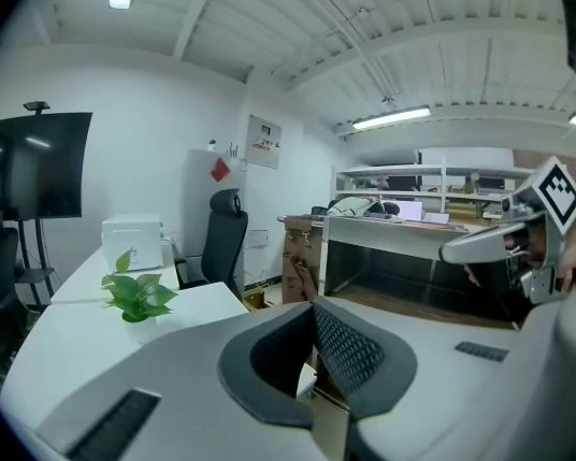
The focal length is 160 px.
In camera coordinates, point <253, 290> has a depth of 158.8 cm.
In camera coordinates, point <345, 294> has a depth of 59.3 cm.
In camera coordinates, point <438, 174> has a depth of 187.3 cm.
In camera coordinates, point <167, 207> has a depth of 139.7 cm.
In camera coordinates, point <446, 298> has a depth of 45.8 cm.
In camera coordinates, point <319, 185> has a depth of 274.5 cm.
